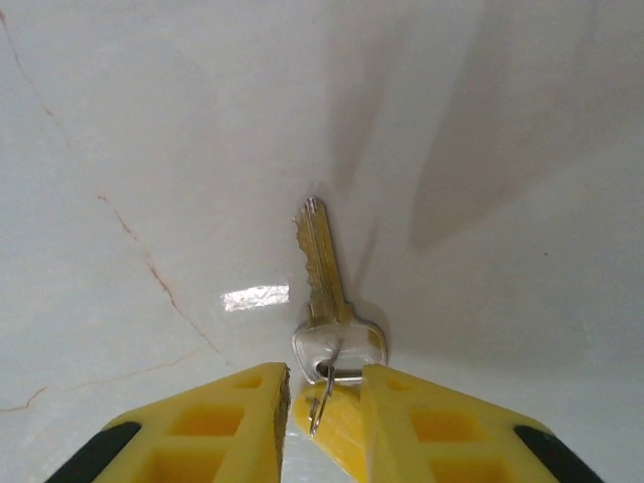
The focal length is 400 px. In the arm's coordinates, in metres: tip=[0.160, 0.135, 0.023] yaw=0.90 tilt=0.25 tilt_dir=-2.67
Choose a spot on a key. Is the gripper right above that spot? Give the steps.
Key: pixel (320, 267)
Where the gripper would land: (336, 350)
Error right in the image ≈ -0.004 m
Error up in the image ≈ 0.024 m
Image right, in the arm's axes = (cos(yaw), sin(yaw)) = (cos(0.90), sin(0.90)) = (0.622, 0.783)
Image up, in the arm's axes = (-sin(yaw), cos(yaw)) = (-0.783, 0.622)
Move = error right · image right + error up · image up = -0.004 · (0.622, 0.783) + 0.024 · (-0.783, 0.622) = (-0.021, 0.012) m
Target = tip + move = (0.160, 0.135) + (-0.021, 0.012) = (0.139, 0.147) m
Distance to move = √((-0.021)² + 0.012²) = 0.024 m
Lined up (within 0.02 m)? 0.024 ≥ 0.02, so no
